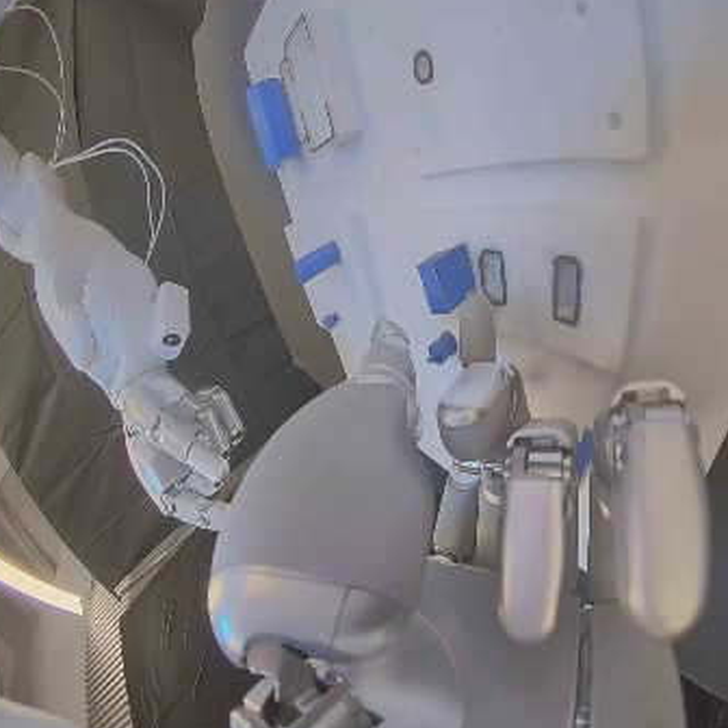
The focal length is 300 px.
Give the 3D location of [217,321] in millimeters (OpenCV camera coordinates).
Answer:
(-539, -128, 1028)

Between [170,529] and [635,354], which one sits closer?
[635,354]

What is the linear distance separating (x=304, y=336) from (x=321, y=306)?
0.753 ft

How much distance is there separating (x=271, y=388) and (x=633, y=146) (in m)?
1.313

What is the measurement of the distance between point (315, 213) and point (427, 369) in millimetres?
155

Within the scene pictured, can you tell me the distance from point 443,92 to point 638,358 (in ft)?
0.399

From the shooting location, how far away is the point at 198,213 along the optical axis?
872mm

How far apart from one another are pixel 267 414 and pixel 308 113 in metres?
1.220

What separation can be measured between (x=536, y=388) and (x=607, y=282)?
7.0cm

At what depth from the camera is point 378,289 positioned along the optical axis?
23.2 centimetres

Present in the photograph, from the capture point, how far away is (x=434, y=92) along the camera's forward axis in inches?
4.24

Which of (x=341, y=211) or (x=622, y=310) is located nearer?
(x=622, y=310)

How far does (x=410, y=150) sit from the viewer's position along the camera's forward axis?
0.138 meters

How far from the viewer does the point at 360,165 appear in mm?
182

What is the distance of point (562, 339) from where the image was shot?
108 millimetres

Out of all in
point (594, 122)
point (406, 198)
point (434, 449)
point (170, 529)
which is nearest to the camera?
point (594, 122)

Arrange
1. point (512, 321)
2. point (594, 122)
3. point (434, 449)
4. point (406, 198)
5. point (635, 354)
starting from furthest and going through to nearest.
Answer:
point (434, 449)
point (406, 198)
point (512, 321)
point (635, 354)
point (594, 122)

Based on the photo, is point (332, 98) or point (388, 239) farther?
point (388, 239)

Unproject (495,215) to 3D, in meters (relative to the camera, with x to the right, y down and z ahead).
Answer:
(0.055, -0.053, 0.114)

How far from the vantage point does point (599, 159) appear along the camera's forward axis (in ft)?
0.217

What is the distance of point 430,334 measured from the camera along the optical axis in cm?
20.5

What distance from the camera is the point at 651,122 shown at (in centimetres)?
4.8

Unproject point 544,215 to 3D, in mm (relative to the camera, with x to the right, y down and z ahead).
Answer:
(67, -48, 93)
